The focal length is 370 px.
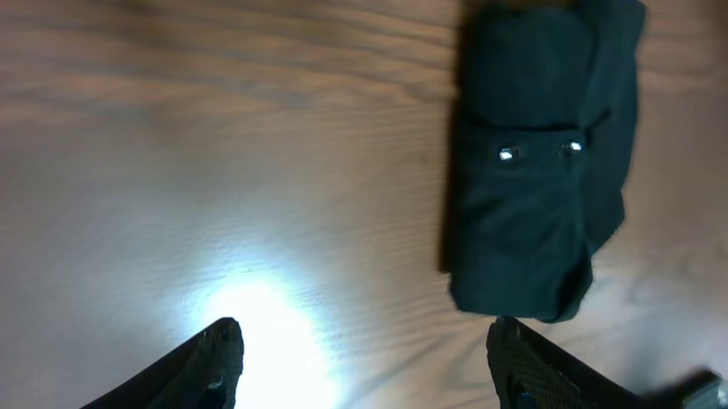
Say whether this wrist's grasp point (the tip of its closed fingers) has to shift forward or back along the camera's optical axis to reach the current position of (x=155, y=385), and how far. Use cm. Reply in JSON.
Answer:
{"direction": "back", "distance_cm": 3.4}

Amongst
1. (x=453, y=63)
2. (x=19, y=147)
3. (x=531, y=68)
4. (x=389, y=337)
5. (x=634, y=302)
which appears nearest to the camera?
(x=19, y=147)

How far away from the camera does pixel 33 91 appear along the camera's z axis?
0.159 meters

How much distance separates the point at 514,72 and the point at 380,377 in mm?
232

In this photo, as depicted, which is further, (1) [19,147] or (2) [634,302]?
(2) [634,302]

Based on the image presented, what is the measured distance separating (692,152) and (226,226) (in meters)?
0.463

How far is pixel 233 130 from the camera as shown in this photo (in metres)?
0.196

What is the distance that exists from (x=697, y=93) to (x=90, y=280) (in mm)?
524

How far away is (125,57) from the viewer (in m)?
0.169

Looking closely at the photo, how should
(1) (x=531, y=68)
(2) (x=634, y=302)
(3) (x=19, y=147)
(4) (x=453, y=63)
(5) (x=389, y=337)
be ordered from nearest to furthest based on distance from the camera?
(3) (x=19, y=147)
(1) (x=531, y=68)
(4) (x=453, y=63)
(5) (x=389, y=337)
(2) (x=634, y=302)

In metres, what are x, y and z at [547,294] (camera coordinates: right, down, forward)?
(0.124, 0.062, 0.252)

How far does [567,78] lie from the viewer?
0.218 m

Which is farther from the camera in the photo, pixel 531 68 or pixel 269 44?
pixel 531 68

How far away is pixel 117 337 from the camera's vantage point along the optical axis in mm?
197

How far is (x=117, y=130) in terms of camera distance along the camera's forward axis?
0.574 feet

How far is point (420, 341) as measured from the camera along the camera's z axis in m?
0.288

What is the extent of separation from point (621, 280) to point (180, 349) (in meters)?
0.443

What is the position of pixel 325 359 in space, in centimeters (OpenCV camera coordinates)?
(-2.8, 10.7, 25.5)

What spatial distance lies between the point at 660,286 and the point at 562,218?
29.5 centimetres

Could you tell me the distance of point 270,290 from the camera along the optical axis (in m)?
0.226

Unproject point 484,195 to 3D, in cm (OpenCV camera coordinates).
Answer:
(7.3, -0.6, 23.1)

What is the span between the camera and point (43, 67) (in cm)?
15.8

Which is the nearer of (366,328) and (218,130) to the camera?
(218,130)

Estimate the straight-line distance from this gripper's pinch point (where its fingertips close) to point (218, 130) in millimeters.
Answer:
144

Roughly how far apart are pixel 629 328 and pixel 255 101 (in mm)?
468

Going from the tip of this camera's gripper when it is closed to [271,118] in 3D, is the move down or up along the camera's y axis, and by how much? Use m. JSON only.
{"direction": "up", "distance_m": 0.081}

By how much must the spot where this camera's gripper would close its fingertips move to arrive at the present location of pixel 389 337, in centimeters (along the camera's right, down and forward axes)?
(1.8, 6.5, 17.9)
